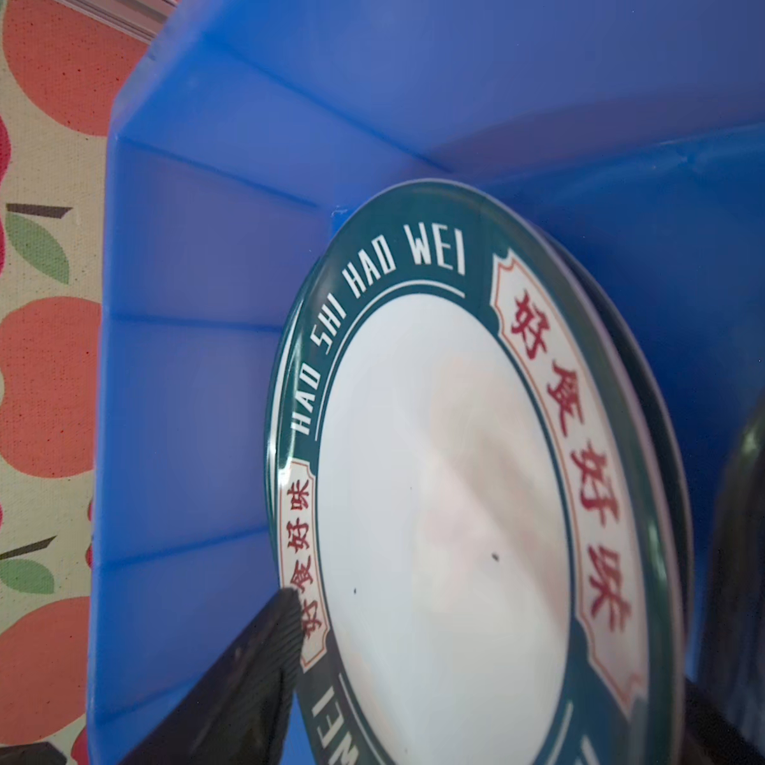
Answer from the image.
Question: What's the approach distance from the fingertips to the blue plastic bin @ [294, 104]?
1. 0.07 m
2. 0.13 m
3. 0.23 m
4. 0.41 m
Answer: 1. 0.07 m

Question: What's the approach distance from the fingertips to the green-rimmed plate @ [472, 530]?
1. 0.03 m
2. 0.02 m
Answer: 2. 0.02 m

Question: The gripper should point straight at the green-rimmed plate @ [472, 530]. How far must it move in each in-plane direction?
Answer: Right 0.01 m, up 0.00 m

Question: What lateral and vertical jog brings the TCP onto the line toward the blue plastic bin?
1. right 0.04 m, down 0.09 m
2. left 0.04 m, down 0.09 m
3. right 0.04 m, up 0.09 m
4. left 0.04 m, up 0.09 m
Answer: 4. left 0.04 m, up 0.09 m

